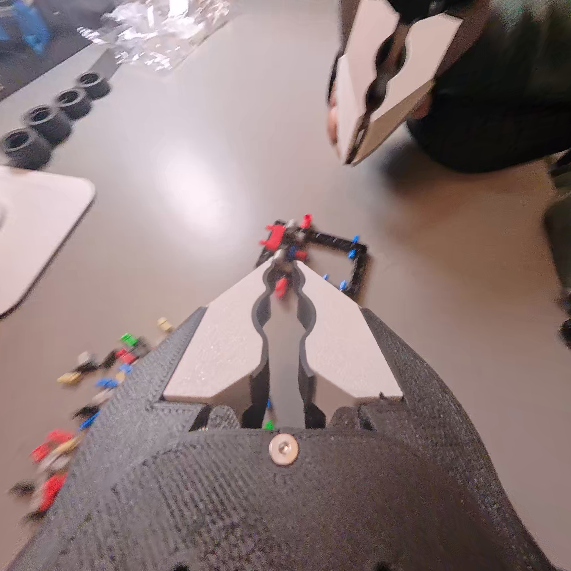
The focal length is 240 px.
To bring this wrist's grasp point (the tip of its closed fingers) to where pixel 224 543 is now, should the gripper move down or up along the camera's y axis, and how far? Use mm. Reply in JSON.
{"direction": "down", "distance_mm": 56}

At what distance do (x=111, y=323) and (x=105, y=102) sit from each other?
333mm

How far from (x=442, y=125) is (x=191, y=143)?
0.287m

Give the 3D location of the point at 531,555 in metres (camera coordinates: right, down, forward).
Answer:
(0.042, 0.046, 0.041)

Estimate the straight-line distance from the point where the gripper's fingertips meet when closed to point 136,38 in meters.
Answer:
0.501

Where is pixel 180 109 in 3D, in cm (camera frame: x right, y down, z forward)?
(-14.0, -23.6, 32.1)

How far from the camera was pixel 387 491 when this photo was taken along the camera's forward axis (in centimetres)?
4.4

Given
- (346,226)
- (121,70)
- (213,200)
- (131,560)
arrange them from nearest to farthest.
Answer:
(131,560), (346,226), (213,200), (121,70)

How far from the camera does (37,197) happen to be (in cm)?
25.9

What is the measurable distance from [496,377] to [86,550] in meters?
0.228

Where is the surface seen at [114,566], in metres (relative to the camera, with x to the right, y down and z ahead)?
(-0.026, 0.043, 0.037)

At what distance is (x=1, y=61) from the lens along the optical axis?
13.06 inches

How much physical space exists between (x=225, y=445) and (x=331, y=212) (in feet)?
0.739

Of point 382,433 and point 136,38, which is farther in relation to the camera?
point 136,38

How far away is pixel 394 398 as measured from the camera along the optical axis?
6.4 centimetres

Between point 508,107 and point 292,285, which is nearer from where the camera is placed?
point 292,285

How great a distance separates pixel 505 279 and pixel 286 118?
295 mm

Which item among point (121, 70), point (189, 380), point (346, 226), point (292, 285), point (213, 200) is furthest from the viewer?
point (121, 70)

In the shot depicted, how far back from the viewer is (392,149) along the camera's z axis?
273 mm

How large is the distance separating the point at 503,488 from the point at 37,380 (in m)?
0.330

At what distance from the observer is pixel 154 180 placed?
268mm

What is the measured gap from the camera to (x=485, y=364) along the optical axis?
0.576ft

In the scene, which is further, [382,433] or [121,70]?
[121,70]

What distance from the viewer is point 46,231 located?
0.785 feet

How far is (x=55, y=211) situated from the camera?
0.250m

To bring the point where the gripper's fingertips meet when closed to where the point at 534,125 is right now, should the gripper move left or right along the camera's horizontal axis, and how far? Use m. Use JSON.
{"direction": "right", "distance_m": 0.259}

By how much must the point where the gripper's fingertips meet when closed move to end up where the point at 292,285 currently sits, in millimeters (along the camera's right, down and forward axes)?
(6, 15, 56)
